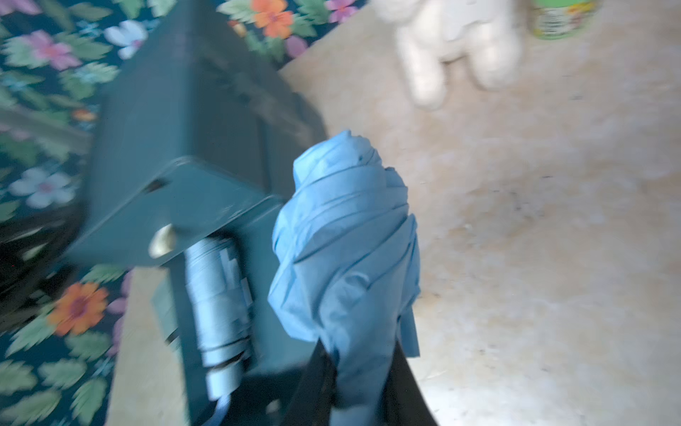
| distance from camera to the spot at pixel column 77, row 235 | 8.0 in |
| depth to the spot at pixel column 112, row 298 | 23.6 in |
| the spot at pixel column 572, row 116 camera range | 9.6 in |
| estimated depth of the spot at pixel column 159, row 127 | 7.0 in |
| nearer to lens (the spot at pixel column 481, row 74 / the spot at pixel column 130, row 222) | the spot at pixel column 130, row 222 |
